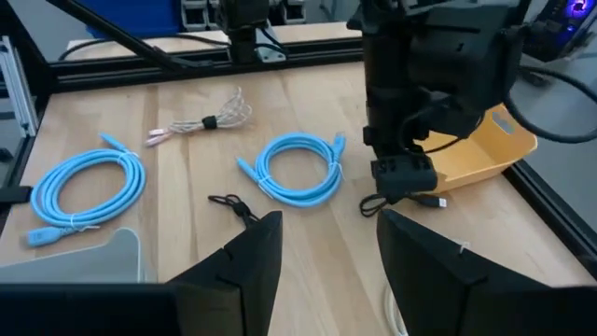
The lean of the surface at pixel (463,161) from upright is 89°.
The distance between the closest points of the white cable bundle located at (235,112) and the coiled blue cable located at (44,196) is 1.2 inches.
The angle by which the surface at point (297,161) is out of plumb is 90°.
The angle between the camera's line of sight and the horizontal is 51°.
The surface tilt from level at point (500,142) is 78°.
